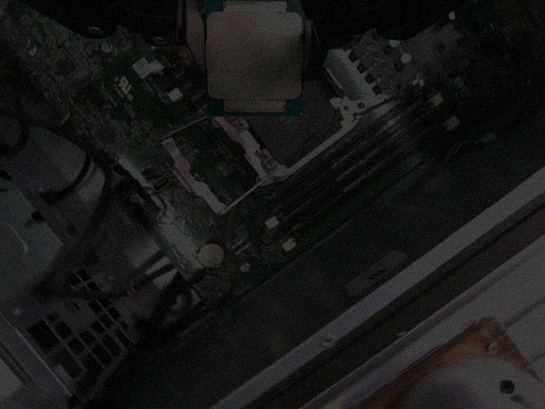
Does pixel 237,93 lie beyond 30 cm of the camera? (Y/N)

N

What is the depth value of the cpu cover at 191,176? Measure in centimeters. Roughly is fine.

26 cm

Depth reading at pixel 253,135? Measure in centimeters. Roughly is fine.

25 cm

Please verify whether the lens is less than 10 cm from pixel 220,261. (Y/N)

N

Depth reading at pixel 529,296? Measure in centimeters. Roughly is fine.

29 cm

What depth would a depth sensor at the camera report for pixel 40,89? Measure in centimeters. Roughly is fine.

26 cm

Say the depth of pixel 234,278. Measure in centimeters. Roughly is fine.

27 cm

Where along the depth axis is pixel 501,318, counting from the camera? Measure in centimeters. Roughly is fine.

29 cm

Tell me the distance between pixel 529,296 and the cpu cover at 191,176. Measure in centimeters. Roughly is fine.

30 cm

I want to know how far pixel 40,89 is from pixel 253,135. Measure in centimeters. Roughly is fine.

17 cm

